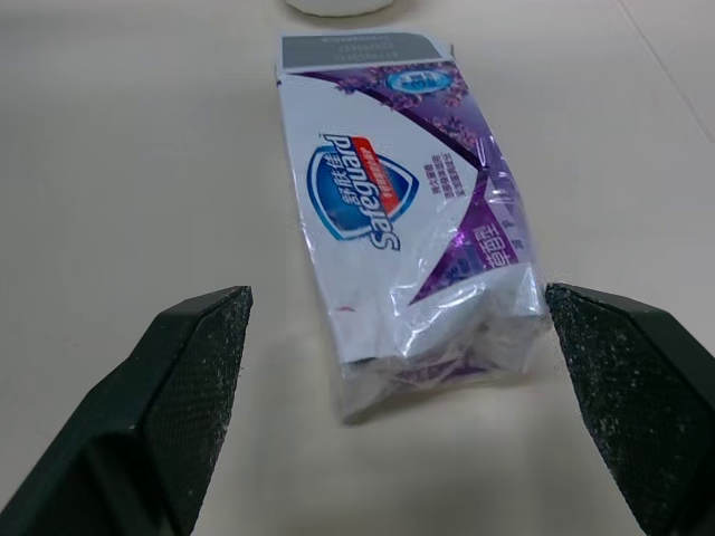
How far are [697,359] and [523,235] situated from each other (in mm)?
50

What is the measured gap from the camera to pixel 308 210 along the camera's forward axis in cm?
11.3

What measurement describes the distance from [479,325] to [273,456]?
0.198 ft

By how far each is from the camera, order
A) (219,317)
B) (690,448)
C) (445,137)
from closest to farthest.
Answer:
(690,448), (219,317), (445,137)

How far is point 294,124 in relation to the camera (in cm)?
13.1

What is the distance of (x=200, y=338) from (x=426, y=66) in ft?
0.405

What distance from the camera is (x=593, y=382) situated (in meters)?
0.083

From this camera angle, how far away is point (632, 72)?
204mm

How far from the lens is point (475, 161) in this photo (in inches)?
4.88

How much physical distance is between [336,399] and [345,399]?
0.018 meters

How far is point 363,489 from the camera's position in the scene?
106mm

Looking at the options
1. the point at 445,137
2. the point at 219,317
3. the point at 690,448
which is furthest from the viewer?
the point at 445,137

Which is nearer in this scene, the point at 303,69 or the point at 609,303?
the point at 609,303

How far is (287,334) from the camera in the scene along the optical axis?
13.1 cm

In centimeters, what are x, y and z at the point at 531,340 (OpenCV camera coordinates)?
(4.1, 1.7, 10.6)

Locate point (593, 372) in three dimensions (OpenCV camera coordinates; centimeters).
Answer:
(4.5, 2.0, 8.3)

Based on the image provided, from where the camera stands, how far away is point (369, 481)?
0.107m

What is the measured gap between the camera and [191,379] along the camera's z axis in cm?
6.9

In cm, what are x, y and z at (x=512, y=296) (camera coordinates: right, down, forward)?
(3.4, 0.6, 9.9)

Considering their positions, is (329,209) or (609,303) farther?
(329,209)

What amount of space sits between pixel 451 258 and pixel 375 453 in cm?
5.3

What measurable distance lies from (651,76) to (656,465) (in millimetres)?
204
